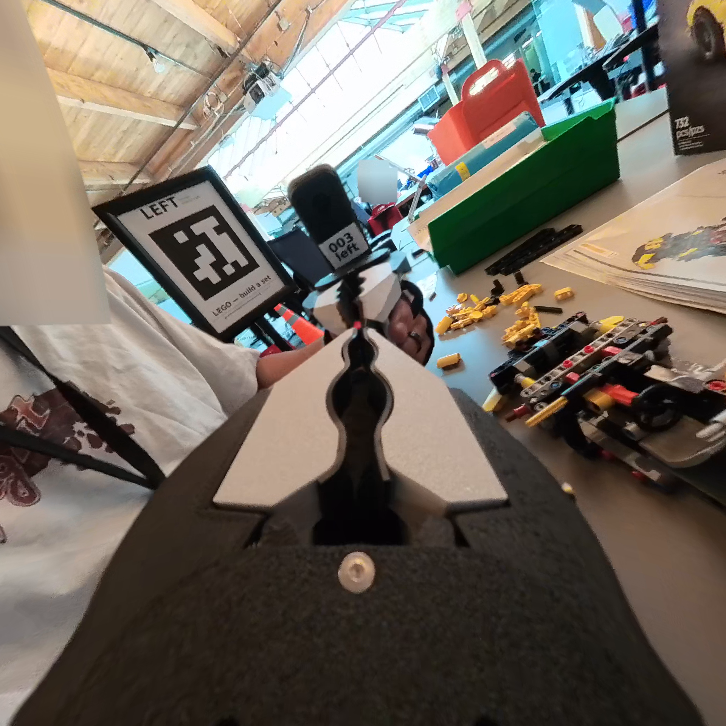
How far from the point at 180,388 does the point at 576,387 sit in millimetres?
368

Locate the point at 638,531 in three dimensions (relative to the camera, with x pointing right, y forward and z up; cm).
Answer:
(12.3, 13.6, -7.5)

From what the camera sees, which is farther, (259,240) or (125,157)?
(125,157)

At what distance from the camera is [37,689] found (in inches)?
1.63

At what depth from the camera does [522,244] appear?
448 millimetres

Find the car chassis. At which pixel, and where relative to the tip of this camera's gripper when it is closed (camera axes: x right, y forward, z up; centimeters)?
(613, 396), offset (12.9, 0.4, -3.2)

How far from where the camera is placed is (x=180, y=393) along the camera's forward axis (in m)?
0.335

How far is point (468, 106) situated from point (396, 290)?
1361mm

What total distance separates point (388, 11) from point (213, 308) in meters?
6.189

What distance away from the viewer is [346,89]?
194.67 inches

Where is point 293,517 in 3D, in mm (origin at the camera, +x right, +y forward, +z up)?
(-15, 66, -34)

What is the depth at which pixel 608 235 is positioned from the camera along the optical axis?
1.116ft

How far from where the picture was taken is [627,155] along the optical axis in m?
0.504

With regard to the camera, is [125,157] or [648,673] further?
[125,157]

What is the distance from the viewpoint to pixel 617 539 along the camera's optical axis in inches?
5.44

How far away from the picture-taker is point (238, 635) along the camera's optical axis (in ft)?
0.141

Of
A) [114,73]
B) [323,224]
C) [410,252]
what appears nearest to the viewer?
[323,224]

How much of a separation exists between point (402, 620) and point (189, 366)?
15.47 inches
